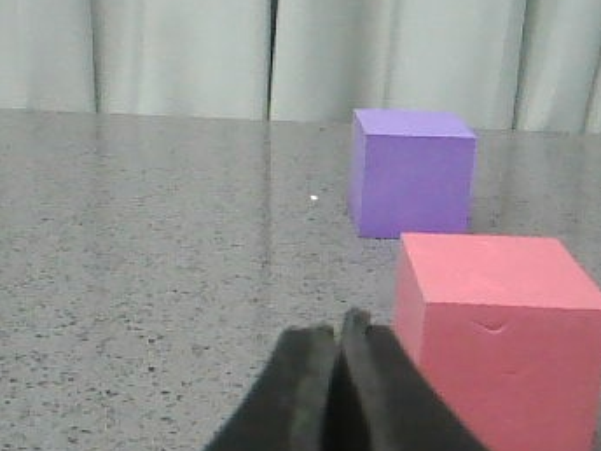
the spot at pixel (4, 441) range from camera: 29.0cm.
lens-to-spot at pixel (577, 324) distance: 26.3cm.
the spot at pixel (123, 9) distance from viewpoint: 69.8cm.
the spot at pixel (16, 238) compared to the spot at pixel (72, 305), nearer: The spot at pixel (72, 305).
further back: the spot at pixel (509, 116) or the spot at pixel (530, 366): The spot at pixel (509, 116).
